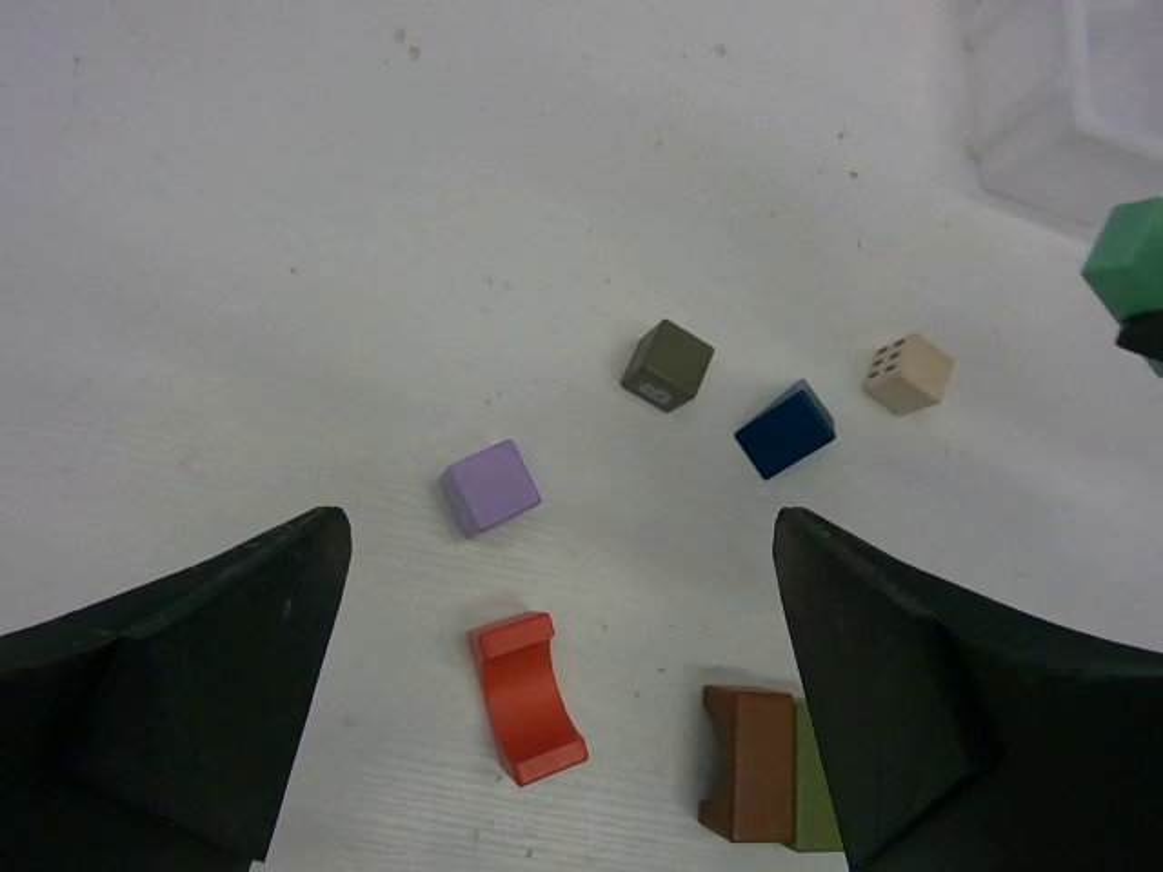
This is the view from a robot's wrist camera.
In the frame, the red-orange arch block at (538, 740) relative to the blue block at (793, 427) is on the left.
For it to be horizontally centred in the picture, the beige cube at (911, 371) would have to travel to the left.
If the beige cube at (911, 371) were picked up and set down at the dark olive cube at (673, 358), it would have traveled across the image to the left.
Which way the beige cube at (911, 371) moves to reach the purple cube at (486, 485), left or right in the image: left.
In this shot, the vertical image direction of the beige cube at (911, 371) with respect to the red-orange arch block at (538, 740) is up.
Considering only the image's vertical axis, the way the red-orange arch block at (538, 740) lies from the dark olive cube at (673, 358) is down.
